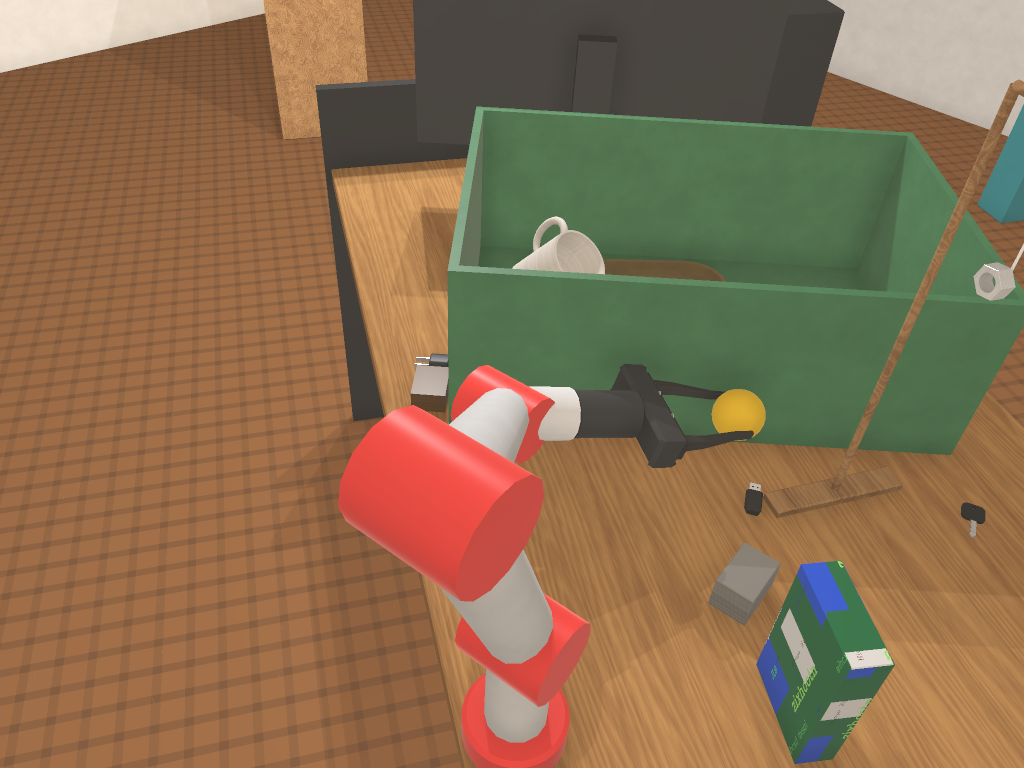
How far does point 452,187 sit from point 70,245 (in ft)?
4.685

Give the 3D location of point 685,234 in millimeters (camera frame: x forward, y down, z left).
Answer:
(1270, -224, -260)

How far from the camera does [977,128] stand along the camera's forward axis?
316.8 centimetres

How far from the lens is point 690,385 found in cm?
95.3

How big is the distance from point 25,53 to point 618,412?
10.797 ft

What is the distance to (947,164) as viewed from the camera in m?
2.934

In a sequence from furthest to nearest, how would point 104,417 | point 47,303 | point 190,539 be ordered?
point 47,303
point 104,417
point 190,539

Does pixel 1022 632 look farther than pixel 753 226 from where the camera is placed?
No

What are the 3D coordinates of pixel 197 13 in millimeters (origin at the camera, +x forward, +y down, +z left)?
(3543, -1552, 1317)

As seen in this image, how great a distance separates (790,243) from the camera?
1273mm

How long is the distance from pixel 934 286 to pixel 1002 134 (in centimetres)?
258.4

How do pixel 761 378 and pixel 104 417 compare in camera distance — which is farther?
pixel 104 417

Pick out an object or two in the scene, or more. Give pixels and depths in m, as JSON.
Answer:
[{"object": "nut", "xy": [1001, 281], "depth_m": 0.667}, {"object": "block", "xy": [430, 388], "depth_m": 1.016}]

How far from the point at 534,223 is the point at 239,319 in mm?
1113

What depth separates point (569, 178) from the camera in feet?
3.992

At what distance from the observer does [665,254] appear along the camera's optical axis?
1.295m

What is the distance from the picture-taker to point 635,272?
125.8cm

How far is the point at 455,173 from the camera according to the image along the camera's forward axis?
147.3 centimetres
